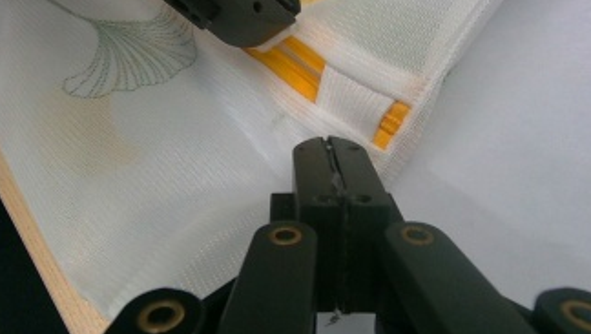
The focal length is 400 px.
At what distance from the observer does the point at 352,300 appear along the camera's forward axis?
2.95 inches

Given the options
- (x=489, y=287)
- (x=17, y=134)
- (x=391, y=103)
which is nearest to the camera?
(x=489, y=287)

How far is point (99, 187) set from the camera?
0.392 ft

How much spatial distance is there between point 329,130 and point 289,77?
0.076 feet

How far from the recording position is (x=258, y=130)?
0.355 ft

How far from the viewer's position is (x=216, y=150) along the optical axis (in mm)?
109

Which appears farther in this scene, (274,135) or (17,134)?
(17,134)

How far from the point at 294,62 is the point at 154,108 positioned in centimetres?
5.2

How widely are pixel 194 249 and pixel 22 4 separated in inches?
5.20

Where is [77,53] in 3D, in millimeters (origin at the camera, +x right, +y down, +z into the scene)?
(-80, -42, 143)

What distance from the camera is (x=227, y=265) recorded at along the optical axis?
9.4 cm

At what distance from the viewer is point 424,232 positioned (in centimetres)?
6.6

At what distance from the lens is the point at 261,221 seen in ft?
0.317

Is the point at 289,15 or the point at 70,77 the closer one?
the point at 289,15

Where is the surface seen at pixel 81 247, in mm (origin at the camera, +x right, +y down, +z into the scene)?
(-58, 22, 107)

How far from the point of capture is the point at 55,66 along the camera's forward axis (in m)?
0.144

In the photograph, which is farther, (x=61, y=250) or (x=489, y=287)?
(x=61, y=250)

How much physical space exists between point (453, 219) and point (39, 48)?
157mm

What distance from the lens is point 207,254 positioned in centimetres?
9.6

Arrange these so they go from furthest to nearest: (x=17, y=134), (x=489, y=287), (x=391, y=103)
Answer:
(x=17, y=134), (x=391, y=103), (x=489, y=287)

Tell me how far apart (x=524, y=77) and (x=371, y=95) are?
4.4cm

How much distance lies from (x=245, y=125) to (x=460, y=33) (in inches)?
2.39

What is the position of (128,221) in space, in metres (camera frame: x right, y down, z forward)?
(-0.044, 0.014, 0.106)
